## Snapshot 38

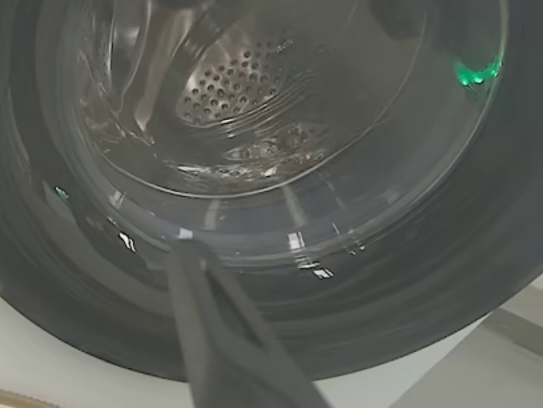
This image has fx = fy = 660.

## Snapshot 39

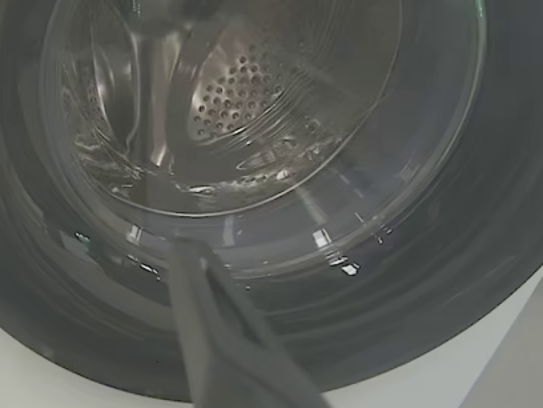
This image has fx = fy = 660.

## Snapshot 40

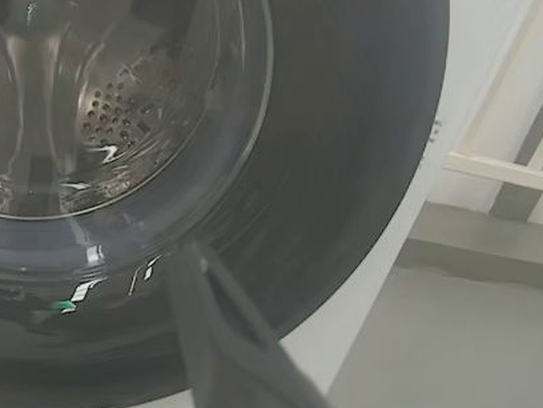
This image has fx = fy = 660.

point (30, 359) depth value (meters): 0.439
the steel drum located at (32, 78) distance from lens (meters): 0.415
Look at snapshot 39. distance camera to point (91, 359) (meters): 0.475
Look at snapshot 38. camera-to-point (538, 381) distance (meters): 1.608
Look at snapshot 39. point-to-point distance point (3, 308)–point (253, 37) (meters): 0.254
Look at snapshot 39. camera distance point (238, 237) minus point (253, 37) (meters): 0.070
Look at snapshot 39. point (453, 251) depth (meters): 0.517
